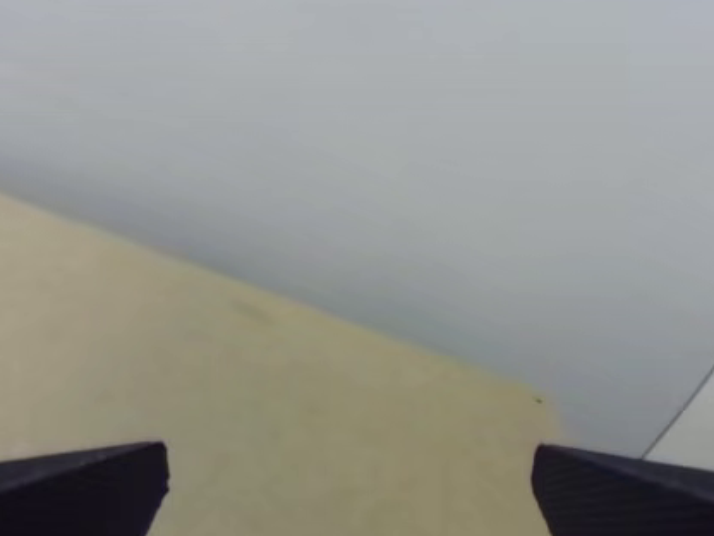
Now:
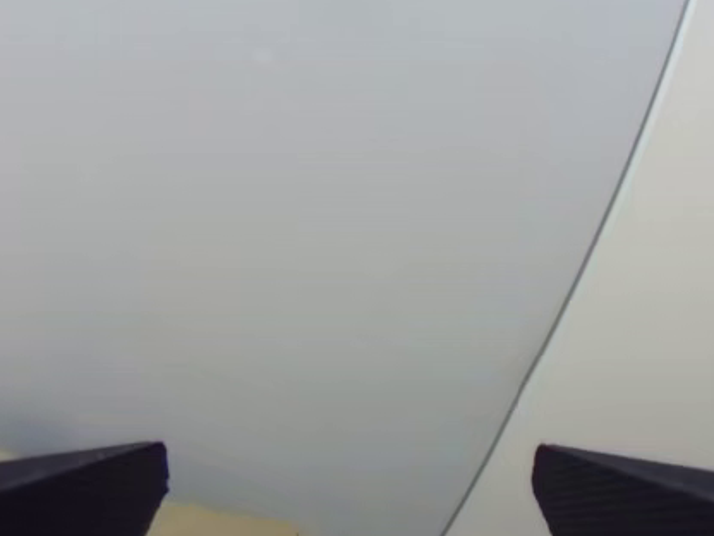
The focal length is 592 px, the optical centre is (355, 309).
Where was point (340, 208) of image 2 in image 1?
[625, 63]
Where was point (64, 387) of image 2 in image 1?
[319, 219]
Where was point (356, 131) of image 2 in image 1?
out of view
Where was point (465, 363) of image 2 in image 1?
out of view
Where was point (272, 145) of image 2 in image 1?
out of view
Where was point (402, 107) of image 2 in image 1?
out of view
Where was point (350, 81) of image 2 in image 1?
out of view
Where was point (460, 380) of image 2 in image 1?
out of view
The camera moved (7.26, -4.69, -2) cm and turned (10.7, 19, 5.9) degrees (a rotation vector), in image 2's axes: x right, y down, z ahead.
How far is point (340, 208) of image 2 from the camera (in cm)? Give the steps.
Match in image 1: (625, 63)
Lens distortion: too large to triangulate
Depth ≈ 58.9 cm
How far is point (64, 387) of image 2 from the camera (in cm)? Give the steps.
Match in image 1: (319, 219)
Lens distortion: too large to triangulate
Depth ≈ 52.5 cm
